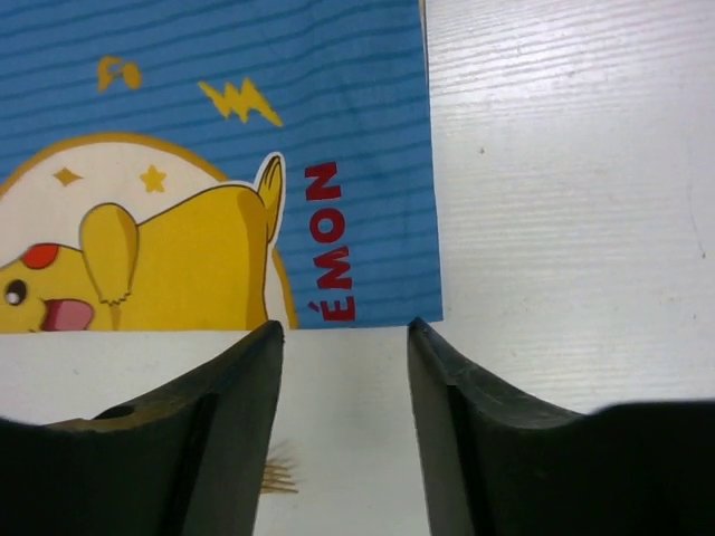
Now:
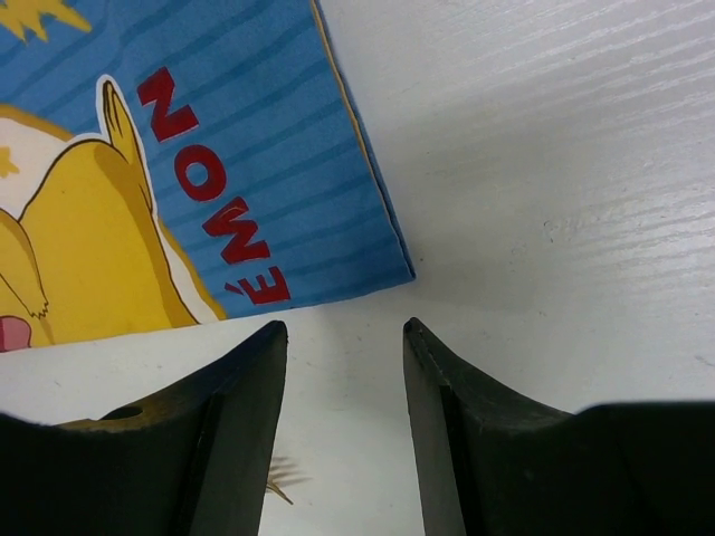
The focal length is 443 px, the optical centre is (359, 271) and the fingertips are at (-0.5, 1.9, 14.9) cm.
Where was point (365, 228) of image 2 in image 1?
[422, 282]
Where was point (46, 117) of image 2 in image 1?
[213, 164]
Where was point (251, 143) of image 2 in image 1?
[370, 216]
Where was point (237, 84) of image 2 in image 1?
[373, 182]
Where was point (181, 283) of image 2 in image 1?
[271, 296]
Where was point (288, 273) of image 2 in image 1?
[359, 302]
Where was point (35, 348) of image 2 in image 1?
[91, 332]
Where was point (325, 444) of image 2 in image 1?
[330, 447]
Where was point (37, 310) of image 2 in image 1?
[112, 298]
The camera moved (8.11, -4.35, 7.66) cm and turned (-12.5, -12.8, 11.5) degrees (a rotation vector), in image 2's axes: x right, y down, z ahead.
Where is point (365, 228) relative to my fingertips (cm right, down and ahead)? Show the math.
In image 1: (422, 282)
Lens distortion: small
Corrected for the turn = (422, 282) rotated by (12.5, 12.8, -11.5) degrees = (521, 158)
Parallax in x = 521 - 365 = 156 px
Pixels from centre = 521 - 359 = 162 px
Depth = (focal length · move right - pixels from centre · move ahead) / parallax = (443 · 8.11 - 162 · 7.66) / 156 = (3592.73 - 1240.92) / 156 = 2351.81 / 156 = 15.1 cm
Right of the camera = (x - centre x) · depth / focal length = (365 - 359) · 15.1 / 443 = 0.2 cm
Down from the camera = (y - centre y) · depth / focal length = (228 - 271) · 15.1 / 443 = -1.5 cm
Offset = (right, down, depth) - fingertips = (0.2, -1.5, 15.1) - (-0.5, 1.9, 14.9) = (0.7, -3.4, 0.2) cm
Would closing now pinch that exact spot? no
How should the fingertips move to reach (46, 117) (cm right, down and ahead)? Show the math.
In image 1: (213, 164)
Lens distortion: small
Corrected for the turn = (213, 164) rotated by (12.5, 12.8, -11.5) degrees = (282, 87)
Parallax in x = 282 - 46 = 236 px
Pixels from centre = 282 - 359 = -77 px
Depth = (focal length · move right - pixels from centre · move ahead) / parallax = (443 · 8.11 - (-77) · 7.66) / 236 = (3592.73 - (-589.82)) / 236 = 4182.55 / 236 = 17.7 cm
Right of the camera ≈ -12.7 cm
Down from the camera ≈ -6.2 cm
Offset = (right, down, depth) - fingertips = (-12.7, -6.2, 17.7) - (-0.5, 1.9, 14.9) = (-12.2, -8.1, 2.8) cm
Would closing now pinch that exact spot? no
